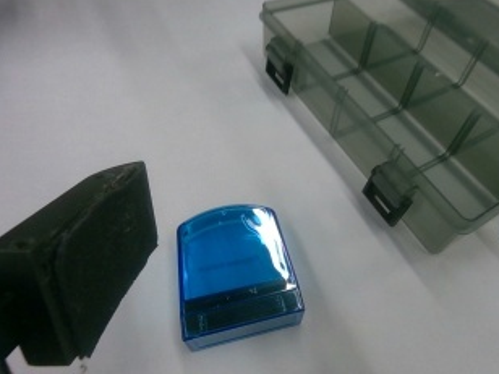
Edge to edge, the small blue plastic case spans 1.9 inches.
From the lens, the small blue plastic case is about 5.9 inches away.
